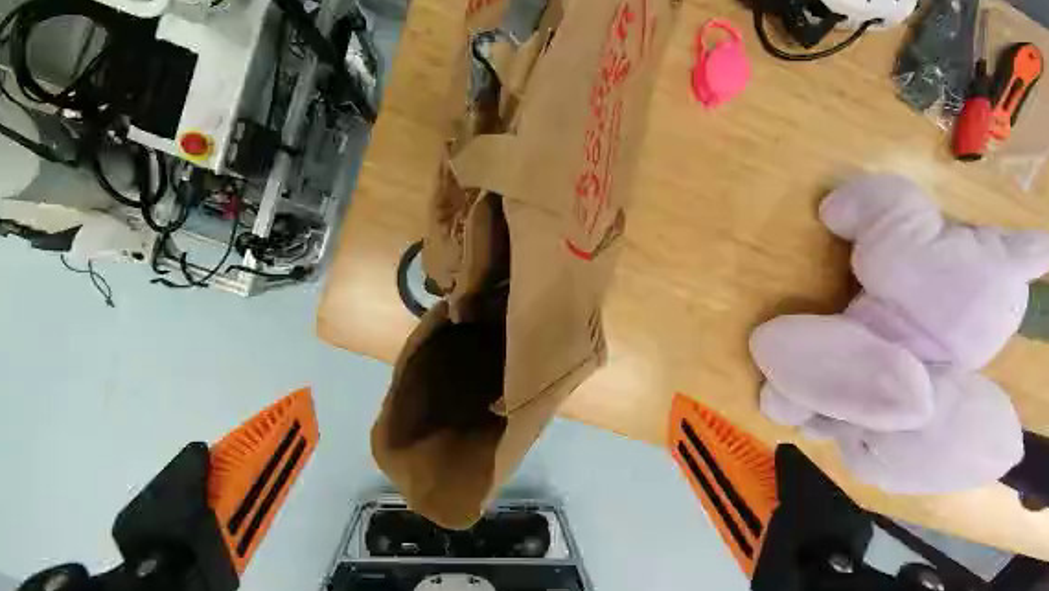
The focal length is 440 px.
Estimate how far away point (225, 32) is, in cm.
60.3
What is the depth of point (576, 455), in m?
1.247
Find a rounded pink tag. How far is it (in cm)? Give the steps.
Position in the image: (720, 61)
Edge pixels: (692, 63), (749, 63)
Apparent span = 749 - 692 = 57 px
True span ~ 5.4 cm
Depth = focal length * true span / apparent span = 440 * 5.4 / 57 = 41.7 cm
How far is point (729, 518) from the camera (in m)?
0.136
